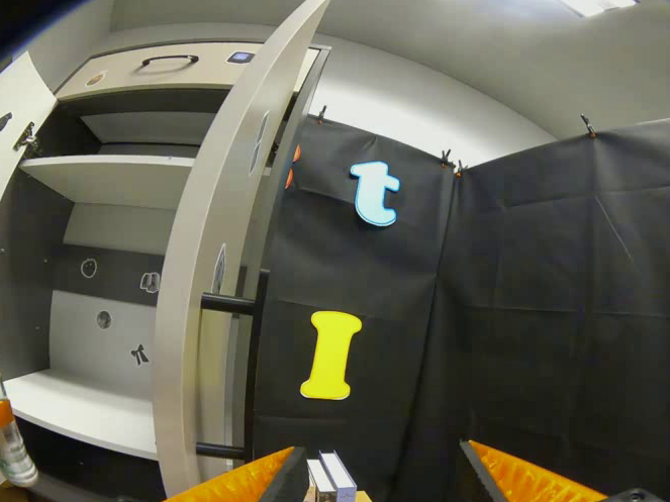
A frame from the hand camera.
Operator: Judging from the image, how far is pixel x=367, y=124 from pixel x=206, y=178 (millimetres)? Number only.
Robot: 1314
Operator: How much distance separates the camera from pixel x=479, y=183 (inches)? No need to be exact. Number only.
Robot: 46
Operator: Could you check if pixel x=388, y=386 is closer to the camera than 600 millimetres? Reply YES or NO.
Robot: NO
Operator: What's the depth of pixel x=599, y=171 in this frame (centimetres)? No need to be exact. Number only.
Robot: 69
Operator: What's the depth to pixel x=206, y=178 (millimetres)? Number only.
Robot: 151
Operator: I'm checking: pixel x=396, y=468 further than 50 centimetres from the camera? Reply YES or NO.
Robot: YES
